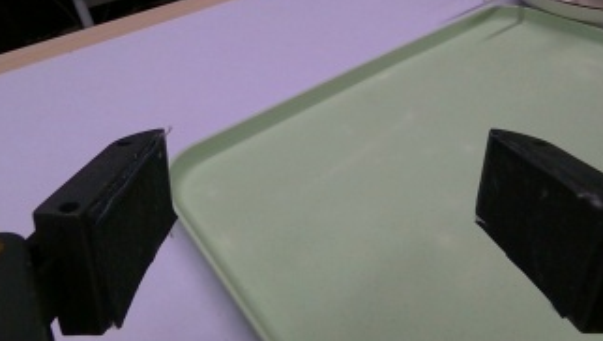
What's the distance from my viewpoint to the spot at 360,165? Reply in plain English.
25.9 centimetres.
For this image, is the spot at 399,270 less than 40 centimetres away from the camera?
Yes.
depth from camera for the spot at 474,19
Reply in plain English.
Its depth is about 38.5 centimetres.
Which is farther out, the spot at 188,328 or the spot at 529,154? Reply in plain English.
The spot at 188,328, I'd say.
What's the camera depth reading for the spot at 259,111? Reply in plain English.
Estimated at 30.8 centimetres.
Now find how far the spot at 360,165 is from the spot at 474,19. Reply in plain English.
The distance is about 22.9 centimetres.
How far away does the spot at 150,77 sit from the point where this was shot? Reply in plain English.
I'd say 35.5 centimetres.
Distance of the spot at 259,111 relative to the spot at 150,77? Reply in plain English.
Roughly 11.7 centimetres.
